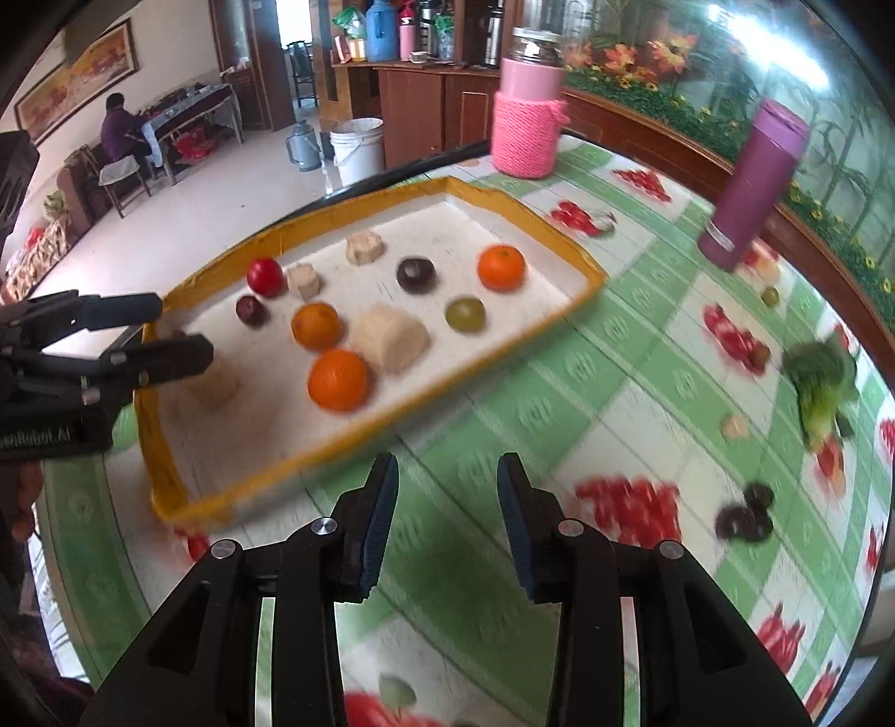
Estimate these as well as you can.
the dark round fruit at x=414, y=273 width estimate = 2.7 centimeters.
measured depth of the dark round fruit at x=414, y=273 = 22.8 centimeters.
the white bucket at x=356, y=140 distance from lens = 141.5 centimeters.
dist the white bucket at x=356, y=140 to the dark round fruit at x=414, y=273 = 168.5 centimeters.
